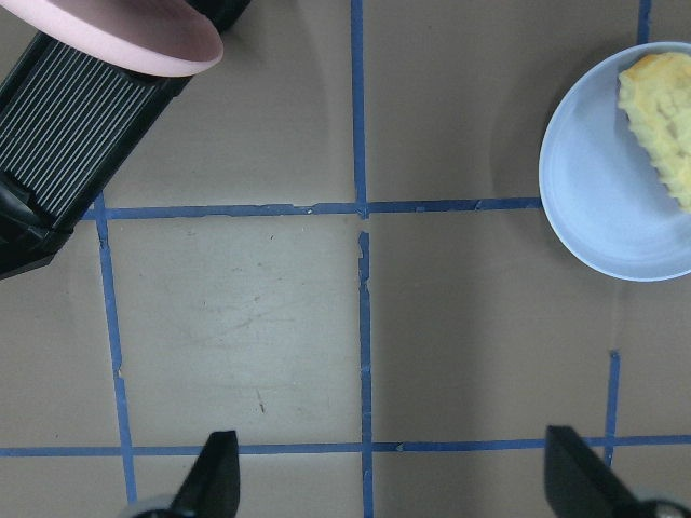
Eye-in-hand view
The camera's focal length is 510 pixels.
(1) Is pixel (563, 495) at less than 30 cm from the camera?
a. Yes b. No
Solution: a.
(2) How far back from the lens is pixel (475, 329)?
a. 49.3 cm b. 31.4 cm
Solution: a.
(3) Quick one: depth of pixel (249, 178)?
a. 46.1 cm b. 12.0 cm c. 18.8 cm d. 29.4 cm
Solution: a.
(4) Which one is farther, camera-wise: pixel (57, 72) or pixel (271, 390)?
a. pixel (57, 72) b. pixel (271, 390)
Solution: b.
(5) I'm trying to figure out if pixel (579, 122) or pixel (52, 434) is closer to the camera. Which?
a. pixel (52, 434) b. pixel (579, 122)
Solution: b.
